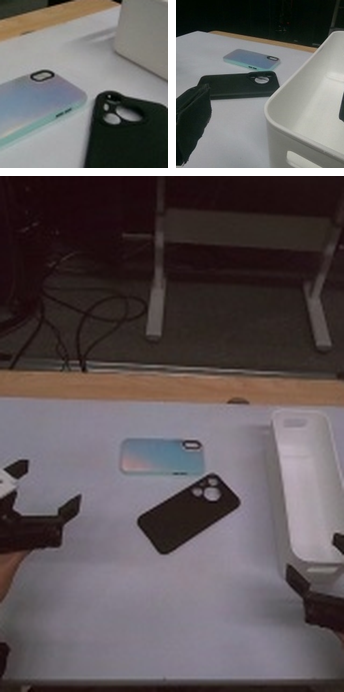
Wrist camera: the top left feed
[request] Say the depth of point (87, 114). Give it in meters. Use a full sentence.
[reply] Point (87, 114) sits 0.371 meters from the camera.
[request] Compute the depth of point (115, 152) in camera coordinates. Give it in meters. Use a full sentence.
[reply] Relative to the camera, point (115, 152) sits at a depth of 0.316 meters.
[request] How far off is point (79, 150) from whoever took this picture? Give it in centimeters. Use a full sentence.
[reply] In camera coordinates, point (79, 150) has a depth of 32.2 centimeters.
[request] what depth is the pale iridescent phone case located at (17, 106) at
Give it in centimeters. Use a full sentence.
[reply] The depth of the pale iridescent phone case located at (17, 106) is 34.0 centimeters.
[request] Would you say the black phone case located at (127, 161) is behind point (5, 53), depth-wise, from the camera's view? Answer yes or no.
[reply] no
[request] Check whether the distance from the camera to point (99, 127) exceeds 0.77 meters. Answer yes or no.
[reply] no
